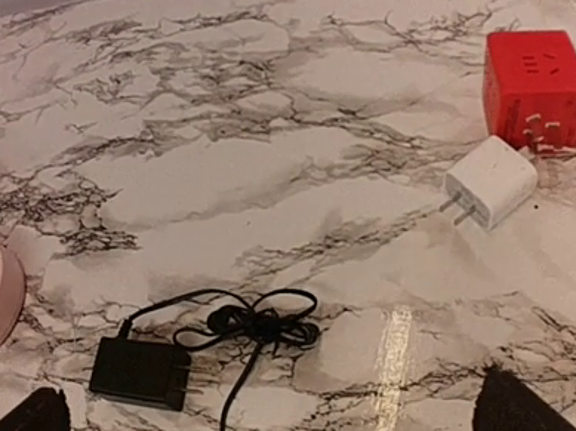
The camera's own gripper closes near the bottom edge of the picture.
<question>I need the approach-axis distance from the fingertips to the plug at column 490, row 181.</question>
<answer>Approx. 17.9 centimeters</answer>
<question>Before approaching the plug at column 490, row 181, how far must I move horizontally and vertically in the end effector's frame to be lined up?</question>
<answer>Right: 13.3 centimeters; down: 4.4 centimeters</answer>
